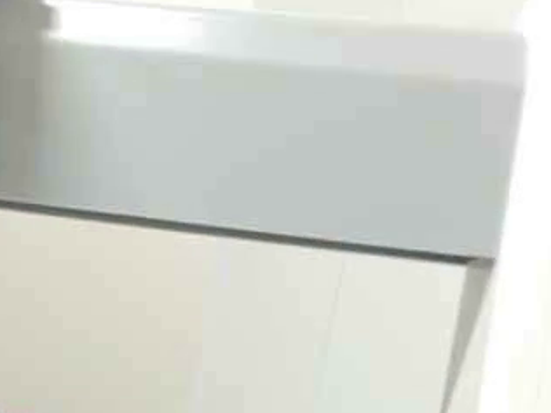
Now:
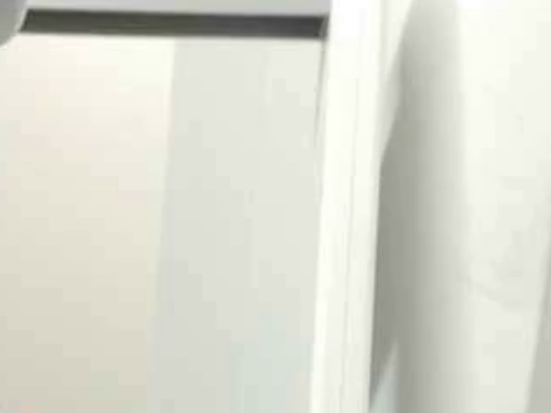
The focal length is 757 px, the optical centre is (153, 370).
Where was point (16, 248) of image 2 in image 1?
[51, 227]
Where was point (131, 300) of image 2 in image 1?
[175, 295]
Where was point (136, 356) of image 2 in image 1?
[177, 357]
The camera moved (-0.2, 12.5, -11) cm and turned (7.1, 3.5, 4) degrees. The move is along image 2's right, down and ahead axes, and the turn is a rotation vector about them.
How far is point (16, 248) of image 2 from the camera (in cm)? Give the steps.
In image 1: (51, 227)
Lens distortion: small
Corrected for the turn = (51, 227) rotated by (-7.1, -3.5, -4) degrees = (-1, 330)
Shift in y = 330 - 248 = 82 px
Pixels from centre = 330 - 370 = -40 px
Depth = (focal length * move down - pixels from centre * move ahead) / shift = (757 * 12.5 - (-40) * (-11)) / 82 = (9462.5 - 440) / 82 = 9022.5 / 82 = 110.0 cm
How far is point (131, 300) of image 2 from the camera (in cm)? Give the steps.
In image 1: (175, 295)
Lens distortion: small
Corrected for the turn = (175, 295) rotated by (-7.1, -3.5, -4) degrees = (127, 389)
Shift in y = 389 - 300 = 89 px
Pixels from centre = 389 - 370 = 19 px
Depth = (focal length * move down - pixels from centre * move ahead) / shift = (757 * 12.5 - 19 * (-11)) / 89 = (9462.5 - (-209)) / 89 = 9671.5 / 89 = 108.7 cm
